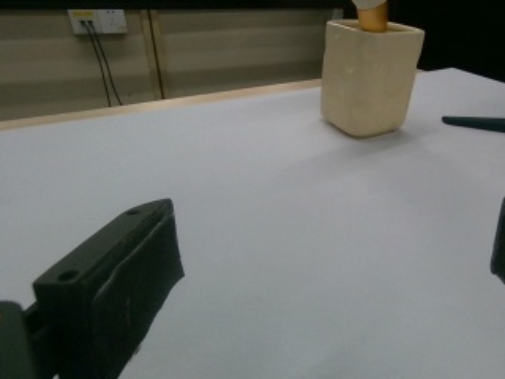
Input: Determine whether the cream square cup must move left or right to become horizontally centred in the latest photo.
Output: left
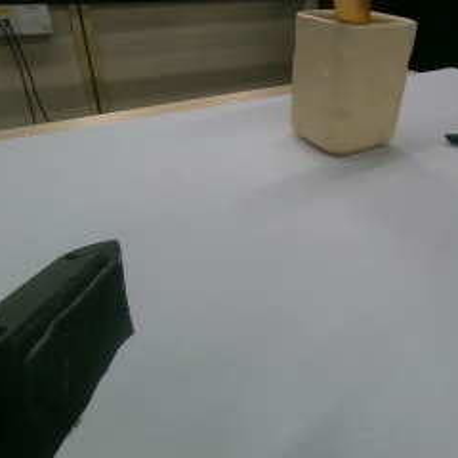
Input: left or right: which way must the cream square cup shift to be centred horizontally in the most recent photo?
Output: left
